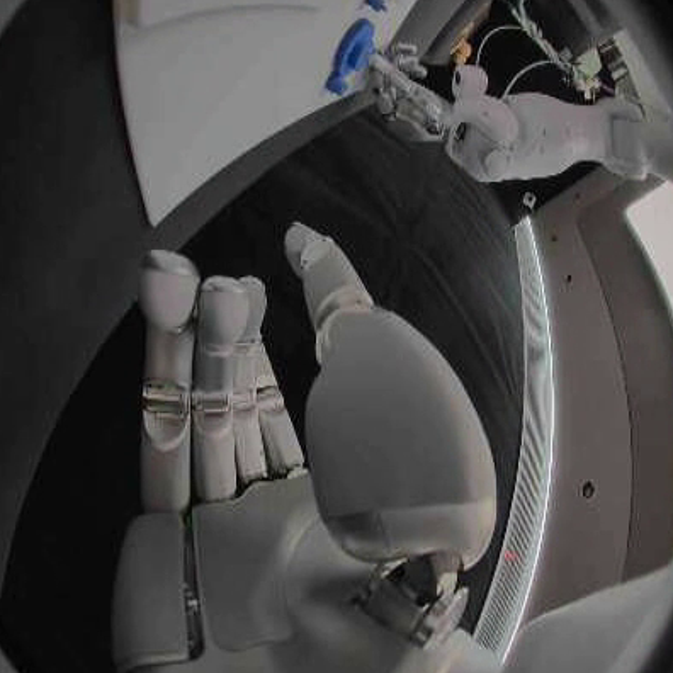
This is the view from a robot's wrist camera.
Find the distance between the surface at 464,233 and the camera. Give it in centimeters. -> approximately 134.1 centimeters
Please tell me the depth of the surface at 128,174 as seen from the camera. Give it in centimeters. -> approximately 8.6 centimeters
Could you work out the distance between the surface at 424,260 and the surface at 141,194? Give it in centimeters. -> approximately 110.3 centimeters
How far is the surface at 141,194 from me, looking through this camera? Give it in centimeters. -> approximately 10.5 centimeters
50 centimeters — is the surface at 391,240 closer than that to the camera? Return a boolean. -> false
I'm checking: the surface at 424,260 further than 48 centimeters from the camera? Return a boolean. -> true
